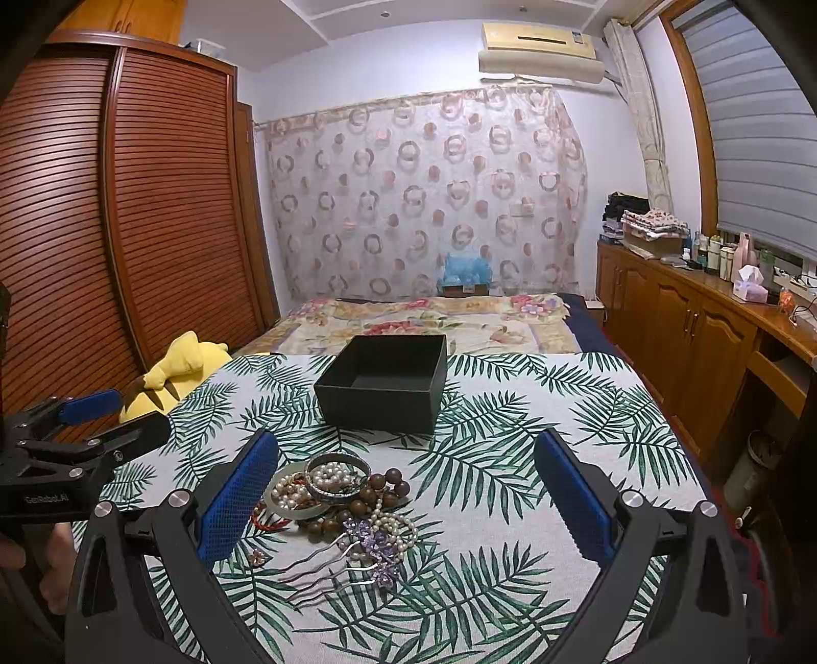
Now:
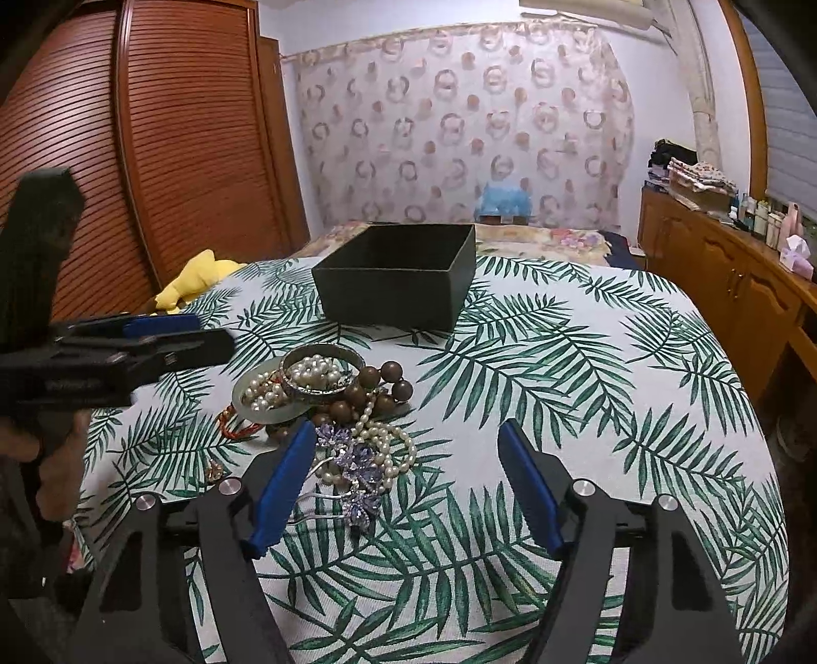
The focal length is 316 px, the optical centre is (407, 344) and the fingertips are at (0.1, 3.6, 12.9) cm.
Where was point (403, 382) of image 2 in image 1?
[402, 482]
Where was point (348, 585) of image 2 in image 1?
[384, 627]
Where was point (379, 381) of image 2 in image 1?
[385, 484]
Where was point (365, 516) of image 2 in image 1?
[390, 579]
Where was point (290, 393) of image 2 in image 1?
[316, 495]
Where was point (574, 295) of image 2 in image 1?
[531, 388]
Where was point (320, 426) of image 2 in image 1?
[345, 520]
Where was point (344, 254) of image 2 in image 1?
[339, 369]
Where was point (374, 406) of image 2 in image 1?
[382, 502]
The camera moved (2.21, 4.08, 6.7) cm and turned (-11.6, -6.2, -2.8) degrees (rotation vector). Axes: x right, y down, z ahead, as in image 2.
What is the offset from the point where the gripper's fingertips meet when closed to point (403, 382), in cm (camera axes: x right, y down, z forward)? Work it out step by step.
In image 1: (402, 482)
Lens distortion: too large to triangulate
Depth ≈ 19.7 cm
Right of the camera = (x - centre x) * depth / focal length = (403 - 407) * 19.7 / 316 = -0.2 cm
Down from the camera = (y - centre y) * depth / focal length = (382 - 344) * 19.7 / 316 = 2.4 cm
Offset = (right, down, depth) - fingertips = (-0.2, 2.4, 19.7) - (0.1, 3.6, 12.9) = (-0.3, -1.2, 6.8) cm
Between the fingers? no
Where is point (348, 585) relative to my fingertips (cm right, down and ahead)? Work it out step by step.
In image 1: (384, 627)
Lens distortion: large, but it has little effect on this depth
Without the rotation = (384, 627) rotated by (11.6, 6.2, 2.8) degrees = (409, 527)
Shift in x = 409 - 348 = 61 px
Pixels from centre = 409 - 407 = 2 px
Depth = (focal length * move right - pixels from centre * move ahead) / shift = (316 * 2.21 - 2 * 6.7) / 61 = (698.36 - 13.4) / 61 = 684.96 / 61 = 11.2 cm
Right of the camera ≈ -2.7 cm
Down from the camera ≈ 11.1 cm
Offset = (right, down, depth) - fingertips = (-2.7, 11.1, 11.2) - (0.1, 3.6, 12.9) = (-2.8, 7.5, -1.7) cm
Between the fingers? no
